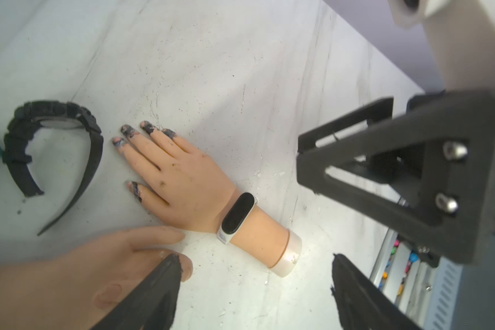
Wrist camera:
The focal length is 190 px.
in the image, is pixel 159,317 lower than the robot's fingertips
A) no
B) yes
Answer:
B
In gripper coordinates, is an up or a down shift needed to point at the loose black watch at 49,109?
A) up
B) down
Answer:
A
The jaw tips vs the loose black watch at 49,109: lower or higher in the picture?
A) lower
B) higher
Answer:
A
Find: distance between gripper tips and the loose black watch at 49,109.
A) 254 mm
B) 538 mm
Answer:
A
